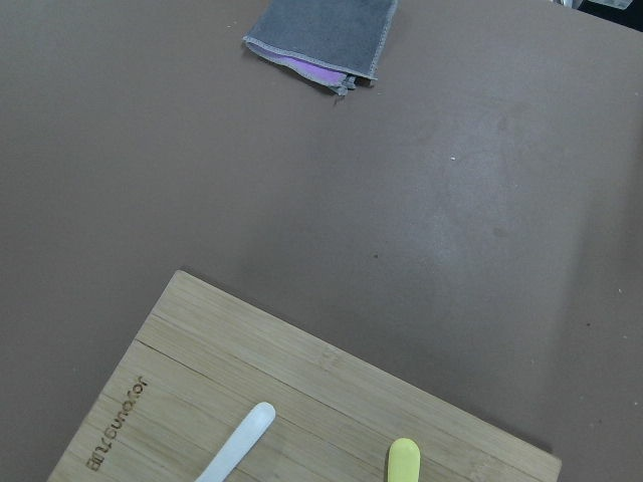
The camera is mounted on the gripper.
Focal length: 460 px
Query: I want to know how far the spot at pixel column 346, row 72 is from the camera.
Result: ~454 millimeters
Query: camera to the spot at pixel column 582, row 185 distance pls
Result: ~429 millimeters
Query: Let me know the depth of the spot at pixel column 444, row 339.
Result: ~382 millimeters
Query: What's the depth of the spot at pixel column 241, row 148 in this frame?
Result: ~436 millimeters
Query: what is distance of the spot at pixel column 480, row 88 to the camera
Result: ~461 millimeters
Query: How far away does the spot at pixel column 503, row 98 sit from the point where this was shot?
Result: ~458 millimeters
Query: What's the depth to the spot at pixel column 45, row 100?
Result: ~449 millimeters
